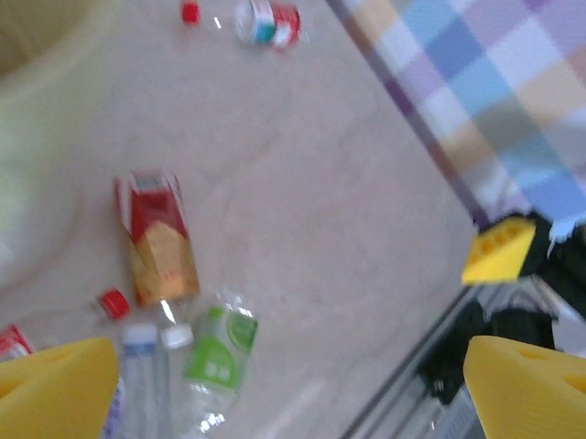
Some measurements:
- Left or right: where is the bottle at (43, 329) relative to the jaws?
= left
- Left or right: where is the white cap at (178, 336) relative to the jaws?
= left
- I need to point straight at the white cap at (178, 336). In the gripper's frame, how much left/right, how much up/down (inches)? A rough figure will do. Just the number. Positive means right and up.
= (-4, -7)
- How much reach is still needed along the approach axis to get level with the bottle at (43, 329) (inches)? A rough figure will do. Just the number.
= 7
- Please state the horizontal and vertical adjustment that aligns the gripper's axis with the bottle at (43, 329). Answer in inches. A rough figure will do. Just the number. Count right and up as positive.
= (-9, -7)
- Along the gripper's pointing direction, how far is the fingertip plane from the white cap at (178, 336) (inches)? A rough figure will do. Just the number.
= 8
